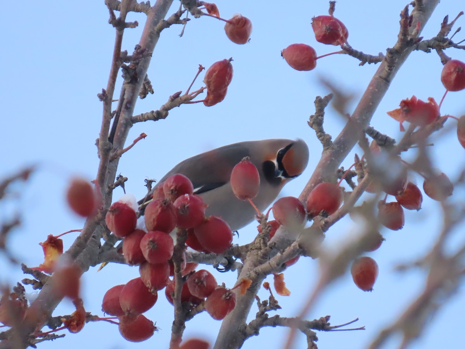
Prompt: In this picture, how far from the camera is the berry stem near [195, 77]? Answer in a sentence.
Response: The depth is 0.677 m.

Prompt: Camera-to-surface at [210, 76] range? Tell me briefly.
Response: 0.668 m, roughly.

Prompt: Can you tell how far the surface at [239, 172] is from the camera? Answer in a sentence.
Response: The camera is 0.580 m from the surface at [239, 172].

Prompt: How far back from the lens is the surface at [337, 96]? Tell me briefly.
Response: 0.393 m, roughly.

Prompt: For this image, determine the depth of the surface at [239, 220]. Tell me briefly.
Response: 0.963 m or so.

